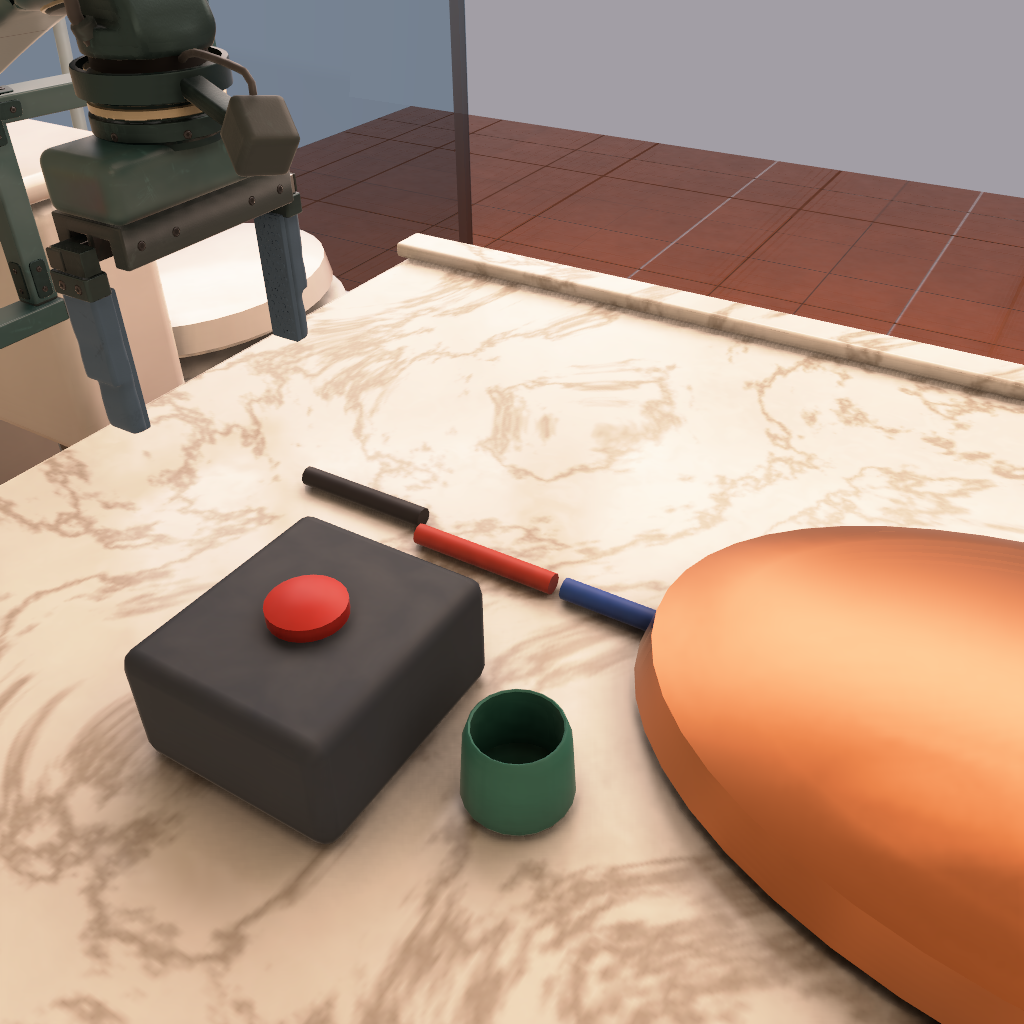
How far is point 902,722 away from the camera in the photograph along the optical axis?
0.587 m

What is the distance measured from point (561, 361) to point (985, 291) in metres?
2.780

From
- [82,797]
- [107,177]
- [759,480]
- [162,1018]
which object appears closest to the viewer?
[107,177]

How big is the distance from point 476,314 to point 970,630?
28.61 inches

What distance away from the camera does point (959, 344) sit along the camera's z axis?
9.864ft

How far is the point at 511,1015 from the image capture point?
507 mm

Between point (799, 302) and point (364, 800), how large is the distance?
3002mm

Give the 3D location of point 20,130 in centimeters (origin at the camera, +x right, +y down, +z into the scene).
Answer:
(-71.4, -55.4, 141.8)

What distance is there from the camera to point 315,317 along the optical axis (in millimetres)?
1198

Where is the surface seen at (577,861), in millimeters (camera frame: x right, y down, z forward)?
(39, 208, 580)

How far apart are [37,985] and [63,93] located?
36.39 inches

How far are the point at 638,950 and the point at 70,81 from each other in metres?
1.047

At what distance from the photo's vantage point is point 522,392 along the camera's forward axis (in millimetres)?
1041

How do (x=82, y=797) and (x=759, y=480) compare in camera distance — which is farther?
(x=759, y=480)

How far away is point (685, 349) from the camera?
1119 mm

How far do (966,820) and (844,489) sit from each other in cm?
41.0

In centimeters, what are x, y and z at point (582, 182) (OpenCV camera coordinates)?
(31.2, -145.6, 431.7)

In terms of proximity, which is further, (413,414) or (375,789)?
(413,414)

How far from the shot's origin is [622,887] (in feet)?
1.857

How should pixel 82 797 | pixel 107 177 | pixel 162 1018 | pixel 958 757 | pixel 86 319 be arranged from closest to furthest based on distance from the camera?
1. pixel 107 177
2. pixel 86 319
3. pixel 162 1018
4. pixel 958 757
5. pixel 82 797

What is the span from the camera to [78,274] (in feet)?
1.440

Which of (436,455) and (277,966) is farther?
(436,455)

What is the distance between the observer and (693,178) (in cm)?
434.8
